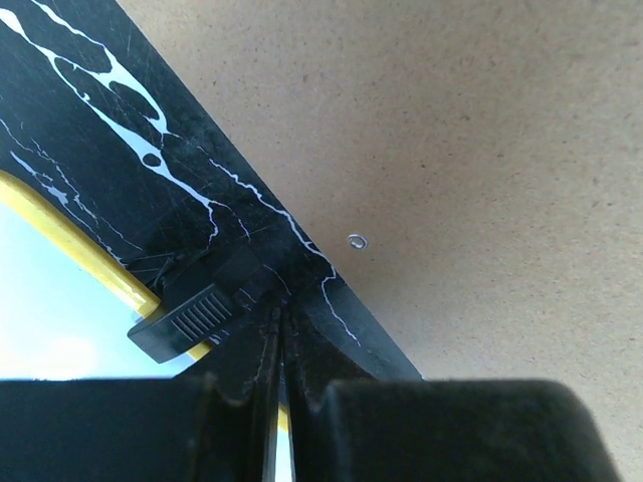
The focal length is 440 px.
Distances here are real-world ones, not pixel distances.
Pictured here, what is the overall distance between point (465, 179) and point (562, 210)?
0.017 m

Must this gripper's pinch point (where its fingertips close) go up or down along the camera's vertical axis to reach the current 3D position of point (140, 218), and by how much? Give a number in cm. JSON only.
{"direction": "up", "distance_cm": 2.7}

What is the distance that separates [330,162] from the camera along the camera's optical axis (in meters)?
0.093

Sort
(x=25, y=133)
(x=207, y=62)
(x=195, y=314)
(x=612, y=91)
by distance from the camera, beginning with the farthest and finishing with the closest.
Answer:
(x=25, y=133) > (x=195, y=314) > (x=207, y=62) > (x=612, y=91)

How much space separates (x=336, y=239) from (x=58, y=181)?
111 mm

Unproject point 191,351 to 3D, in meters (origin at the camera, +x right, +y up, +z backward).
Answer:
(-0.037, -0.031, -0.120)

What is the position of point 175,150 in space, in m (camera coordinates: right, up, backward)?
(-0.039, 0.024, -0.114)

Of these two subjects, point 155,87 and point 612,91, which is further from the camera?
point 155,87

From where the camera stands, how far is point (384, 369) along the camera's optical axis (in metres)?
0.157

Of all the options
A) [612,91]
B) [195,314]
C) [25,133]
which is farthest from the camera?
[25,133]

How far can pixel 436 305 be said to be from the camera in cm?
11.4

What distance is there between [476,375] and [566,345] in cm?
3.1

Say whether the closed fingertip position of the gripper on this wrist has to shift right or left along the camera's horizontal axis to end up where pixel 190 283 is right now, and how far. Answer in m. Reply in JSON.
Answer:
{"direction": "left", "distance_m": 0.022}

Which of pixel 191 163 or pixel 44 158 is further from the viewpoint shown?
pixel 44 158

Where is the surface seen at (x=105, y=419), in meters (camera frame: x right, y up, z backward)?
(-0.016, -0.013, -0.030)

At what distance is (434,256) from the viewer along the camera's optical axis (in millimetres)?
101

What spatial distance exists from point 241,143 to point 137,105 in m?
0.032

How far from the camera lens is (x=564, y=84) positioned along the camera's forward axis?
0.066 m

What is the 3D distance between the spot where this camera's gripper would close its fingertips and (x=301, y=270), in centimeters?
2.1

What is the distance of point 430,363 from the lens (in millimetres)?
135

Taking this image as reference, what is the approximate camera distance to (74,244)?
0.099 meters

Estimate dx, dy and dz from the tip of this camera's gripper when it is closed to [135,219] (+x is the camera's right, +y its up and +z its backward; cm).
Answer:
(-5.2, 2.7, -0.1)

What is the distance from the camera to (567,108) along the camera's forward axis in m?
0.068

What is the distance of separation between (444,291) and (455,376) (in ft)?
0.130

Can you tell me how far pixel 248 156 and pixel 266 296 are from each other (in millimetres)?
51

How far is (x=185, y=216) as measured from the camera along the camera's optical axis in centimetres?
13.5

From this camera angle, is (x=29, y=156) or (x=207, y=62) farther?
(x=29, y=156)
